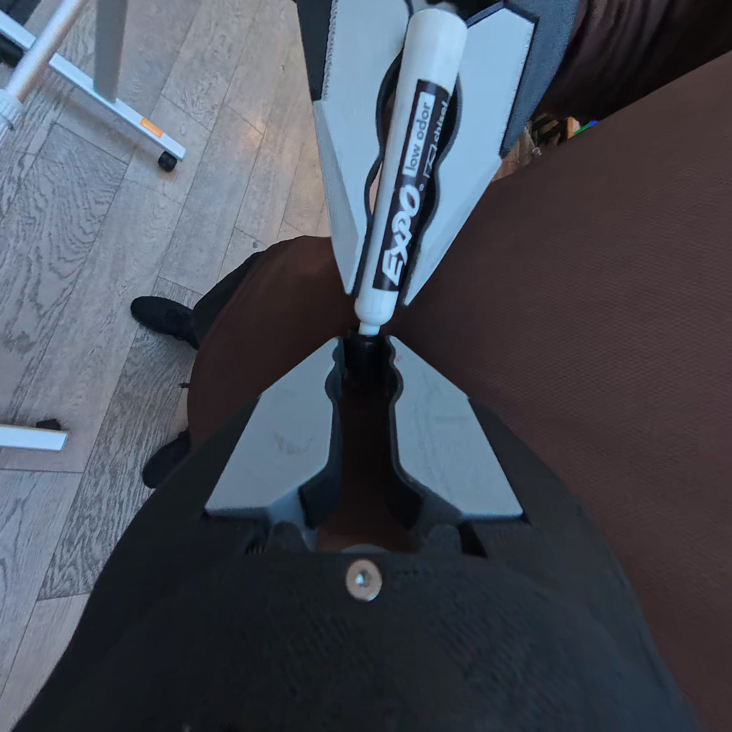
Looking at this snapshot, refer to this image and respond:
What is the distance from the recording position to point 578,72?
22.5 centimetres

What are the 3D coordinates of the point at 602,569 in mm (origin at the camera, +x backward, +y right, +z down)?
(-55, 42, 36)

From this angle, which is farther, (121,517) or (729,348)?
(121,517)

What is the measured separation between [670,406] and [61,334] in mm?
1167

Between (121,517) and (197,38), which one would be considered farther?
(197,38)

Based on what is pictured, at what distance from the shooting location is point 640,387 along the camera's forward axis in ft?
0.375

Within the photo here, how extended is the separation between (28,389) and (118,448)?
0.252 meters

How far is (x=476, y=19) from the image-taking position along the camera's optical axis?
10.1 cm

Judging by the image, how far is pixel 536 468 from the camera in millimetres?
73

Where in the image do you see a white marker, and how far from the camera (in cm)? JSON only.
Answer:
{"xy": [408, 190], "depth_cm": 10.7}

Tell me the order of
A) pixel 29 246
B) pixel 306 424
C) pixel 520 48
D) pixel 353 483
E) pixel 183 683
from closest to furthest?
pixel 183 683, pixel 306 424, pixel 520 48, pixel 353 483, pixel 29 246

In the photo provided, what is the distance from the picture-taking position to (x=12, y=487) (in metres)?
0.741

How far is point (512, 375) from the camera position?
0.441 ft

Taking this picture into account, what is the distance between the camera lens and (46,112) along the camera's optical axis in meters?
0.832

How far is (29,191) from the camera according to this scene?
79.9 centimetres

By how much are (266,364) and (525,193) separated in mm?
209

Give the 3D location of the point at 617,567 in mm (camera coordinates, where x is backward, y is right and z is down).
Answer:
(-55, 45, 36)

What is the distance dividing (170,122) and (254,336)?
4.046 feet
